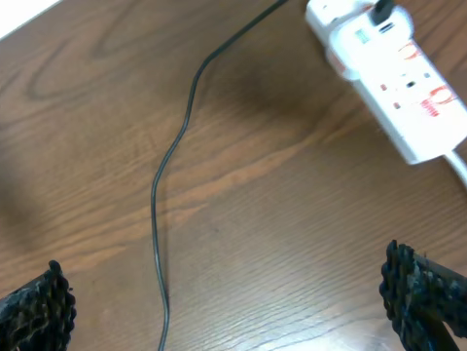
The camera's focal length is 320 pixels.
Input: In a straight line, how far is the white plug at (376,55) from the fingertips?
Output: 27.9 cm.
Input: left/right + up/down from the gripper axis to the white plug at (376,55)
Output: Right by 14.4 cm; up by 5.1 cm.
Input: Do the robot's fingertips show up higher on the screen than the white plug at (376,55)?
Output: No.
